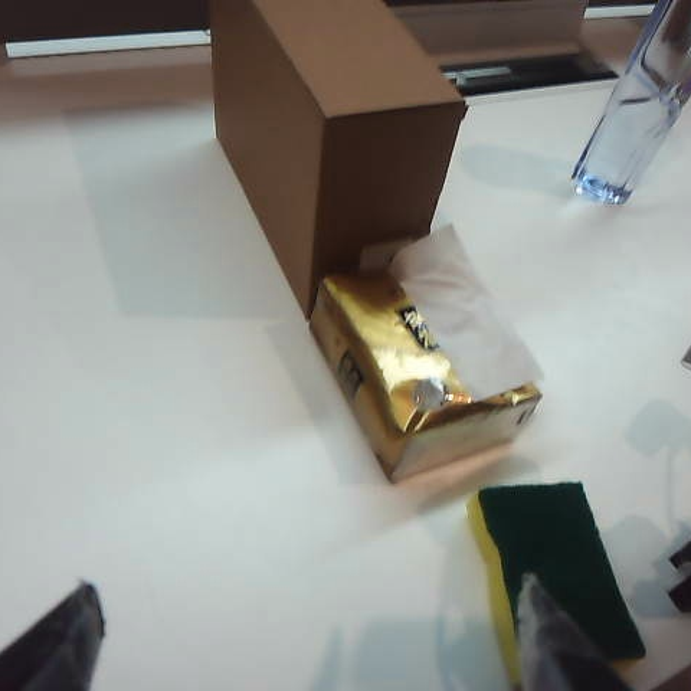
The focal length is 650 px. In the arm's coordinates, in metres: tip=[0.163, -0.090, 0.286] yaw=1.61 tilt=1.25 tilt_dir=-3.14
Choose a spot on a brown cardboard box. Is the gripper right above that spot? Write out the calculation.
Brown cardboard box: pixel (339, 115)
Where the gripper would land: below the image
Error right in the image ≈ -0.004 m
Error up in the image ≈ 0.297 m
Image right, in the arm's axes = (cos(yaw), sin(yaw)) = (cos(1.61), sin(1.61)) = (-0.039, 0.999)
Image up, in the arm's axes = (-sin(yaw), cos(yaw)) = (-0.999, -0.039)
Move = error right * image right + error up * image up = -0.004 * (-0.039, 0.999) + 0.297 * (-0.999, -0.039) = (-0.297, -0.016) m
New position = tip + move = (0.163, -0.090) + (-0.297, -0.016) = (-0.134, -0.106) m
Distance to move = sqrt((-0.297)^2 + (-0.016)^2) = 0.297 m
Lined up (within 0.02 m)? 0.297 >= 0.02, so no
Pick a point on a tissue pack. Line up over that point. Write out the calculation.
Tissue pack: pixel (422, 421)
Where the gripper would land: below the image
Error right in the image ≈ 0.061 m
Error up in the image ≈ 0.189 m
Image right, in the arm's axes = (cos(yaw), sin(yaw)) = (cos(1.61), sin(1.61)) = (-0.039, 0.999)
Image up, in the arm's axes = (-sin(yaw), cos(yaw)) = (-0.999, -0.039)
Move = error right * image right + error up * image up = 0.061 * (-0.039, 0.999) + 0.189 * (-0.999, -0.039) = (-0.191, 0.054) m
New position = tip + move = (0.163, -0.090) + (-0.191, 0.054) = (-0.028, -0.036) m
Distance to move = sqrt((-0.191)^2 + 0.054^2) = 0.198 m
Already lined up (within 0.02 m)? 0.198 >= 0.02, so no
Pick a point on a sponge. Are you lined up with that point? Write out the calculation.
Sponge: pixel (534, 529)
Where the gripper would land: below the image
Error right in the image ≈ 0.132 m
Error up in the image ≈ 0.145 m
Image right, in the arm's axes = (cos(yaw), sin(yaw)) = (cos(1.61), sin(1.61)) = (-0.039, 0.999)
Image up, in the arm's axes = (-sin(yaw), cos(yaw)) = (-0.999, -0.039)
Move = error right * image right + error up * image up = 0.132 * (-0.039, 0.999) + 0.145 * (-0.999, -0.039) = (-0.150, 0.126) m
New position = tip + move = (0.163, -0.090) + (-0.150, 0.126) = (0.013, 0.036) m
Distance to move = sqrt((-0.150)^2 + 0.126^2) = 0.196 m
Lined up (within 0.02 m)? 0.196 >= 0.02, so no
